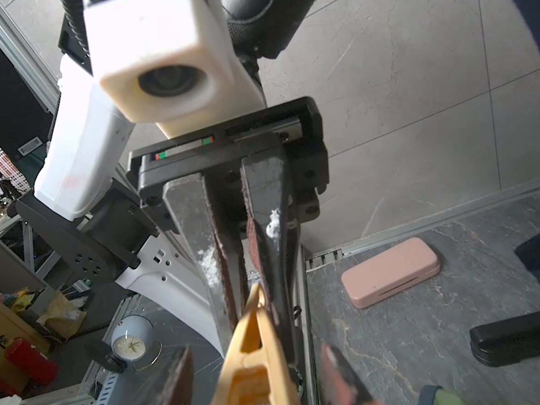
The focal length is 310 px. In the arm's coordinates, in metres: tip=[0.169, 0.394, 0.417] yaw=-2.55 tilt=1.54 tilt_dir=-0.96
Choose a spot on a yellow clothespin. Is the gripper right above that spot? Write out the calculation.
Yellow clothespin: at (261, 359)
Where the gripper would land: (264, 363)
Error right in the picture ~ -0.001 m
Error up in the picture ~ 0.002 m
Picture right, in the arm's axes = (cos(yaw), sin(yaw)) = (cos(-2.55), sin(-2.55)) = (-0.830, -0.558)
Picture up, in the arm's axes = (-sin(yaw), cos(yaw)) = (0.558, -0.830)
Move = error right * picture right + error up * picture up = -0.001 * (-0.830, -0.558) + 0.002 * (0.558, -0.830) = (0.002, -0.001) m
New position = tip + move = (0.169, 0.394) + (0.002, -0.001) = (0.171, 0.393) m
Length of the move = sqrt(0.002**2 + (-0.001)**2) = 0.002 m
Lined up (within 0.02 m)? 0.002 < 0.02, so yes
